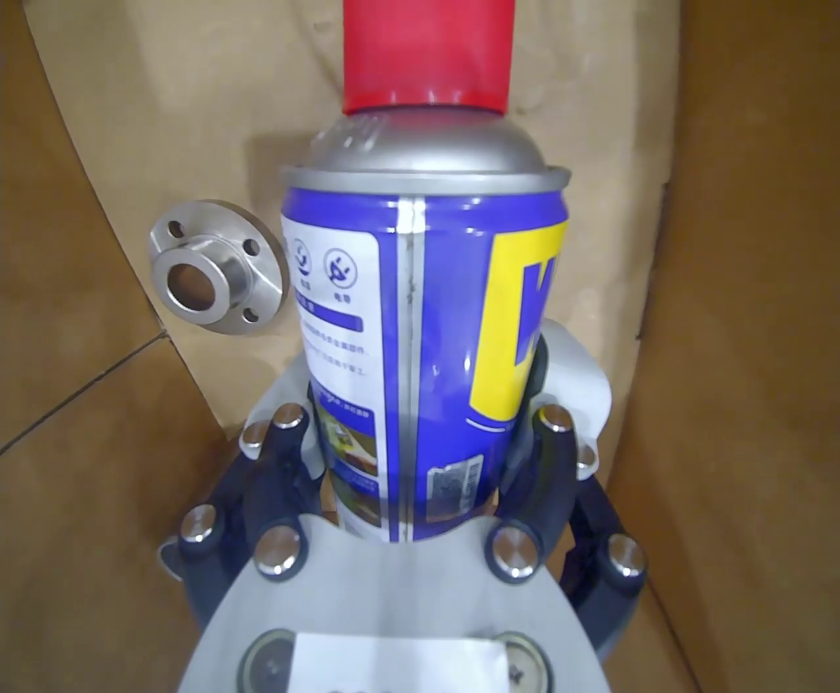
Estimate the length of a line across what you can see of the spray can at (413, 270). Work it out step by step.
Real size ≈ 5.4 cm
Edges: (291, 270), (553, 270)
Size in the image = 553 − 291 = 262 px
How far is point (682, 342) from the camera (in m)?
0.109
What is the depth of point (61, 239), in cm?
10.9
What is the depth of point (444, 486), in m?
0.084
